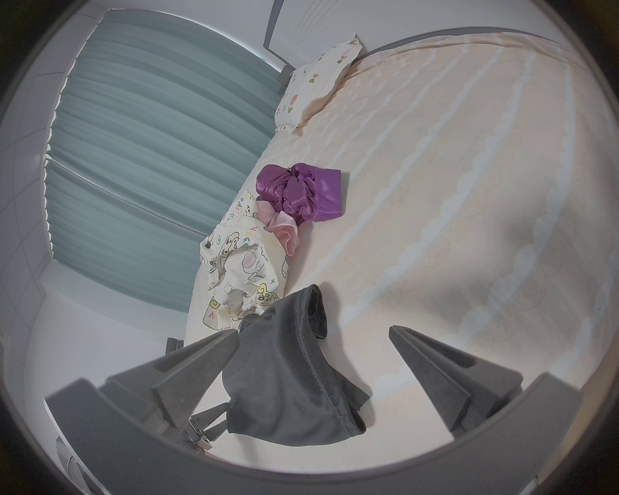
Prompt: Please identify which of pixel column 453, row 254 and pixel column 356, row 147 is nearest the camera.
Response: pixel column 453, row 254

Prompt: From where this photo was taken, how far away is pixel column 356, row 192, in centimetres?
Response: 22.3

Prompt: how far away is pixel column 313, row 245 from pixel column 399, row 243
(in centimetres)
Response: 13.3

Prompt: how far away is pixel column 453, row 254 from pixel column 202, row 300
(in centimetres)
Response: 100.6

Prompt: What's the range from the camera to pixel column 362, row 374, in centimetres?
Response: 12.8

Prompt: Would pixel column 313, row 245 be farther from the viewpoint than pixel column 399, row 243?
Response: yes

Prompt: Tell me the distance from the camera to pixel column 202, row 300. (in centimetres)
Response: 78.7

